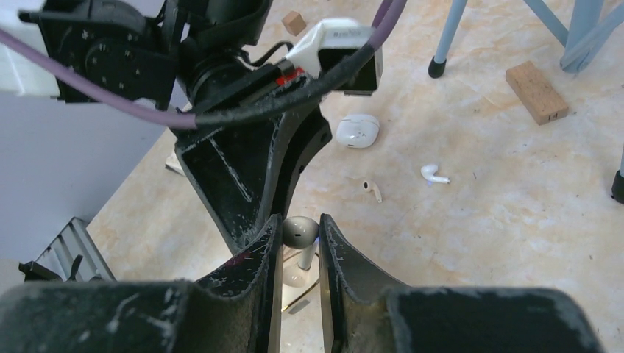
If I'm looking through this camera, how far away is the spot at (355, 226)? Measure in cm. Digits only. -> 35.6
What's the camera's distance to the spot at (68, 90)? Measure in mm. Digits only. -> 216
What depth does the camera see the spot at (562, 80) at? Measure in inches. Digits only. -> 13.0
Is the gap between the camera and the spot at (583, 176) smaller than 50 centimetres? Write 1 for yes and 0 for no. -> 1
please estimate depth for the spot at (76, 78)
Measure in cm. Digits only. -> 19.2
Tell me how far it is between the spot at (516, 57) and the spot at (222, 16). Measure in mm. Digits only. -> 335
